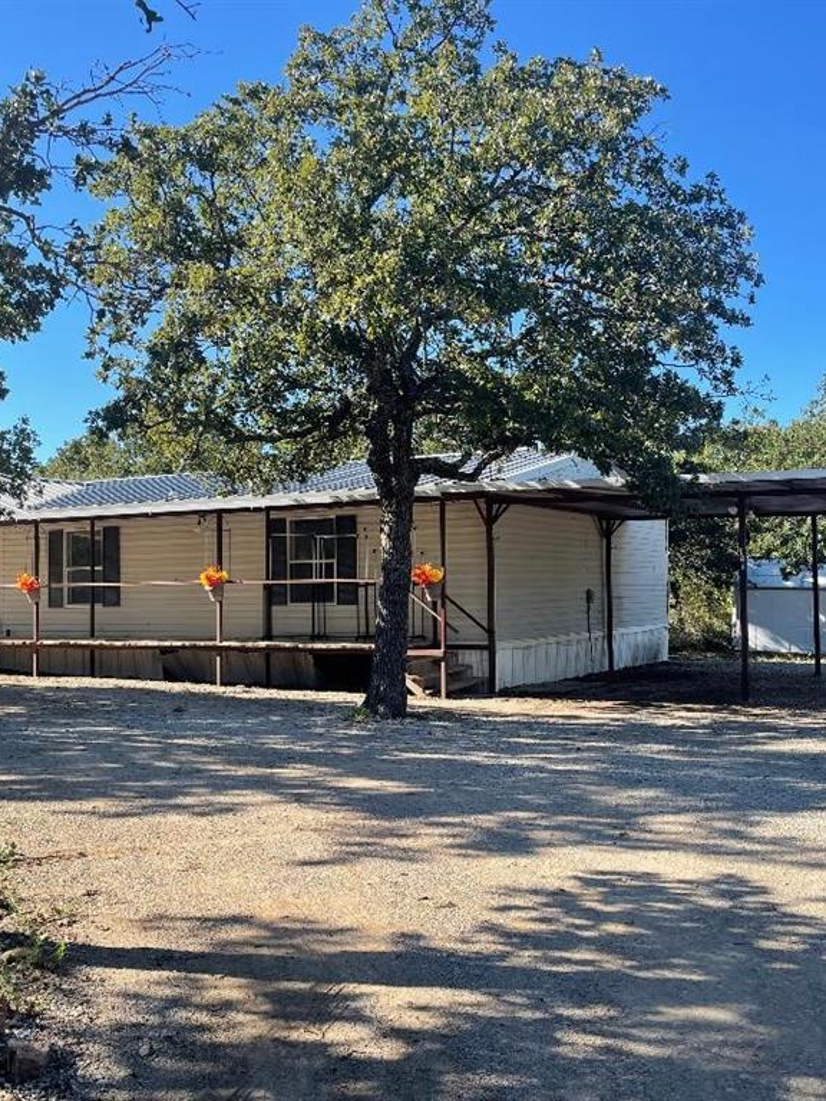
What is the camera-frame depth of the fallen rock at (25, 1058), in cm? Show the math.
Edges: (5, 1061), (50, 1061)
Real span across the line of sight ≈ 14.0 cm
Apparent span = 50 − 5 = 45 px
Focal length ≈ 1040 px
Distance from the camera = focal length × real span / apparent span = 1040 × 14.0 / 45 = 323.6 cm
